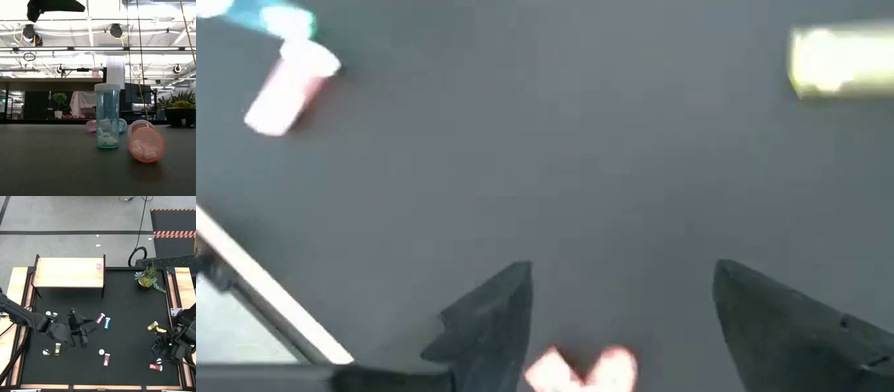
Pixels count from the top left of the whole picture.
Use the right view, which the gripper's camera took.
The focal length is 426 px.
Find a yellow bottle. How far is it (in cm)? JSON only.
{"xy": [882, 57], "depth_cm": 18.1}
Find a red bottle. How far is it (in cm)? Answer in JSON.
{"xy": [615, 375], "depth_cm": 22.5}
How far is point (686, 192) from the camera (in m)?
0.226
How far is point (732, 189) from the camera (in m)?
0.220
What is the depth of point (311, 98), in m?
0.283
